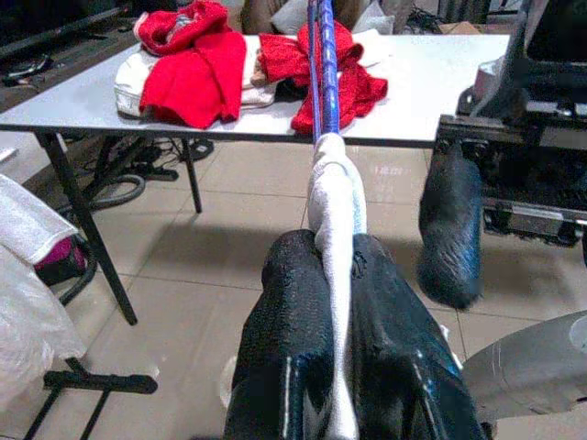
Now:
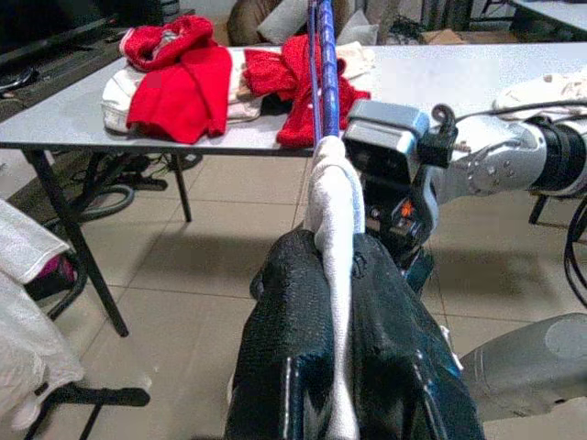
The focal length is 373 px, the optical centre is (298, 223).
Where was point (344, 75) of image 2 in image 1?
[360, 62]
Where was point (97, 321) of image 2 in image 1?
[107, 308]
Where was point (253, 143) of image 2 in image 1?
[267, 129]
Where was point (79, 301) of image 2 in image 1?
[89, 288]
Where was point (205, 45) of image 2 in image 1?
[220, 30]
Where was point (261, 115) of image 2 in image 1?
[276, 101]
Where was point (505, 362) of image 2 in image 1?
[527, 356]
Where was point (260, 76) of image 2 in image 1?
[275, 61]
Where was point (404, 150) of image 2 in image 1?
moved
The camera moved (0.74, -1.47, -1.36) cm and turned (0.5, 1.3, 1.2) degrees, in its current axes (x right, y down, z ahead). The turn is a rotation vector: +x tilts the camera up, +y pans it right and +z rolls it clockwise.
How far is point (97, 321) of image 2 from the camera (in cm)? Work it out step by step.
Match in image 1: (107, 308)
Lens distortion: small
With the camera's turn undone = (107, 308) rotated by (-0.5, -1.3, -1.2) degrees = (98, 317)
Parallax in y = 317 - 321 = -4 px, too small to triangulate
Estimated depth ≈ 113.0 cm
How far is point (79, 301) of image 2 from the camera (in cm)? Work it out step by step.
Match in image 1: (89, 288)
Lens distortion: small
With the camera's turn undone = (89, 288) rotated by (-0.5, -1.3, -1.2) degrees = (79, 297)
Parallax in y = 297 - 301 = -4 px, too small to triangulate
Estimated depth ≈ 118.9 cm
